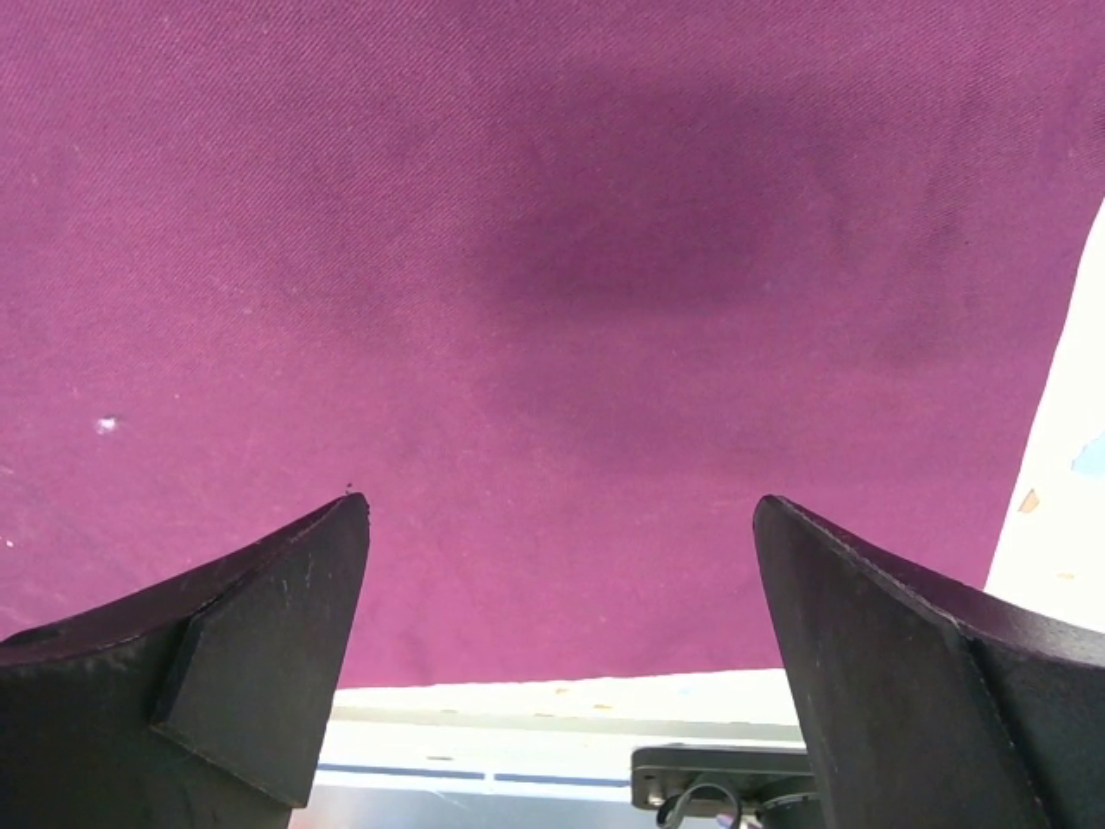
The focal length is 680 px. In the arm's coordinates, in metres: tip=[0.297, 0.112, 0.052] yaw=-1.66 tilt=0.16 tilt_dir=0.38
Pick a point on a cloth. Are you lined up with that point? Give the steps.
Cloth: at (565, 277)
Spot straight below the gripper: (573, 387)
Offset right in the image: about -0.002 m
Offset up in the image: about 0.034 m
Image right, in the arm's axes = (cos(yaw), sin(yaw)) = (cos(-1.66), sin(-1.66)) = (-0.089, -0.996)
Image up, in the arm's axes = (-sin(yaw), cos(yaw)) = (0.996, -0.089)
Move = offset right * image right + offset up * image up = -0.002 * (-0.089, -0.996) + 0.034 * (0.996, -0.089) = (0.034, -0.001) m
New position = tip + move = (0.297, 0.112) + (0.034, -0.001) = (0.331, 0.111) m
Length of the move = sqrt(0.034^2 + (-0.001)^2) = 0.034 m
Lined up (within 0.02 m)? 0.034 >= 0.02, so no
